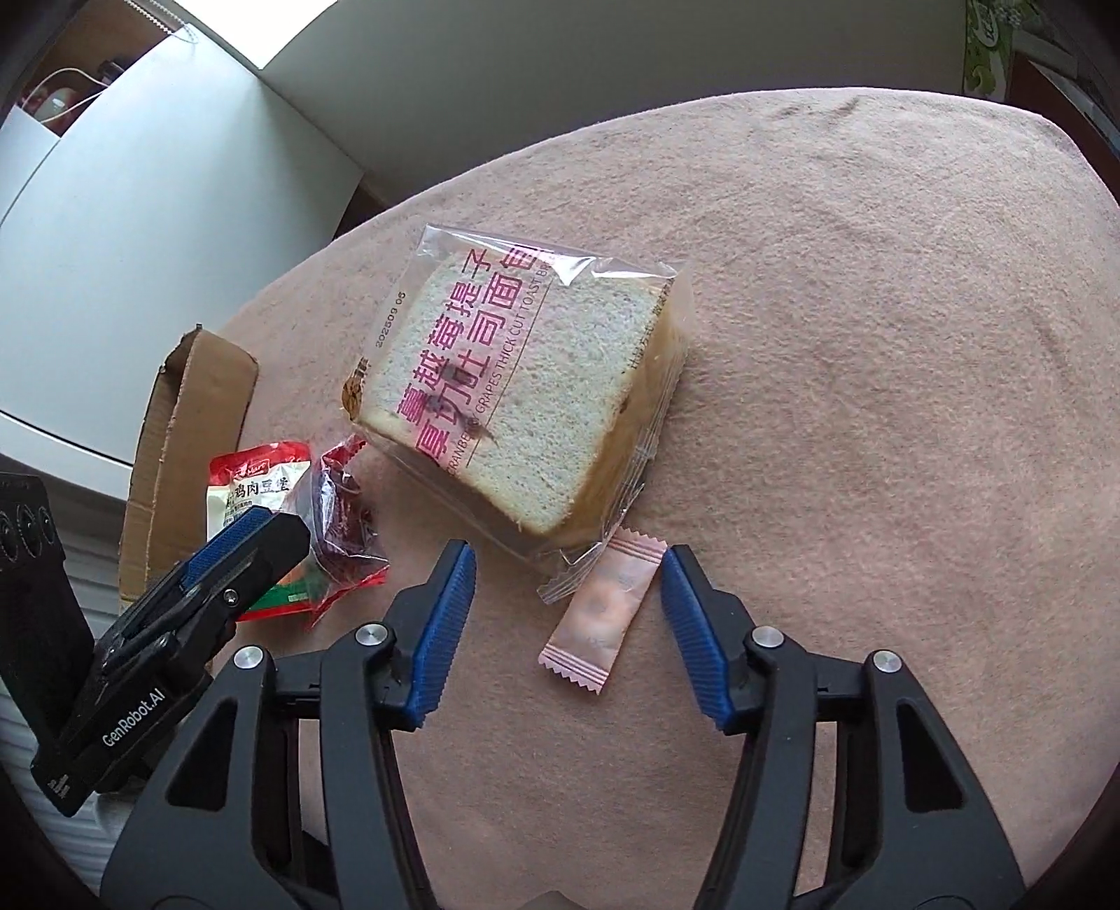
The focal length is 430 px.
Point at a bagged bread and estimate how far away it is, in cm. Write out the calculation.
Location: (519, 371)
Opposite edges: (459, 508), (577, 251)
Size in pixels = √((577 − 459)² + (508 − 251)²) = 283 px
True size ≈ 8.6 cm
Distance = focal length × true size ÷ size in pixels = 430 × 8.6 ÷ 283 = 13.1 cm
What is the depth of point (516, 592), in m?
0.14
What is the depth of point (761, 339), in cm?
12.8
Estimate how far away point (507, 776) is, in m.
0.12
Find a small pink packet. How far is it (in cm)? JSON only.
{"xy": [585, 642], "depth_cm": 11.9}
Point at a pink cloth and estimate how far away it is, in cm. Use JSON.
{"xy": [888, 456], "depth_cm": 10.1}
